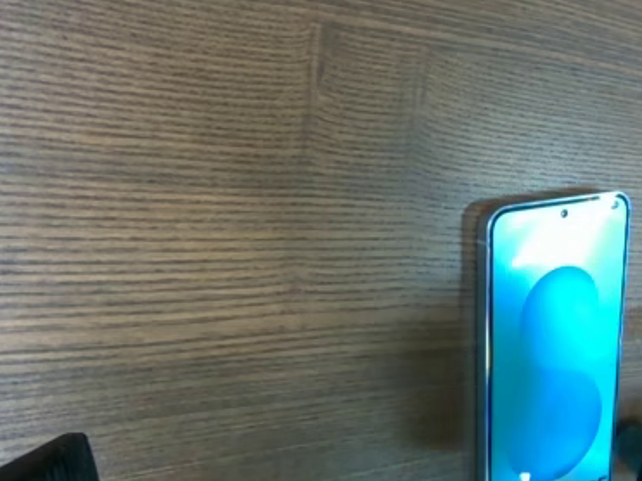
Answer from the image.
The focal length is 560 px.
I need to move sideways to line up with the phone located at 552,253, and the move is 67 millimeters right.
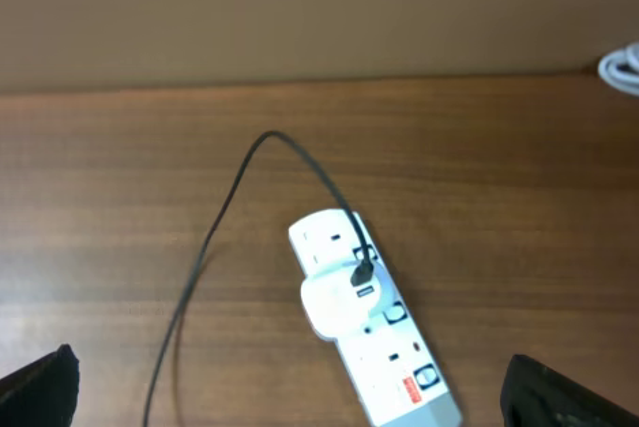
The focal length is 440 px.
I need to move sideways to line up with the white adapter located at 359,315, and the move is 50 millimeters right.
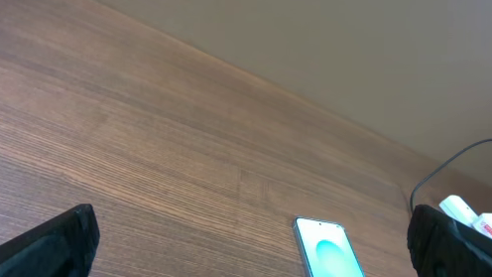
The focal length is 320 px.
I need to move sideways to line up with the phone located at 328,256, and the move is 75 millimeters right.
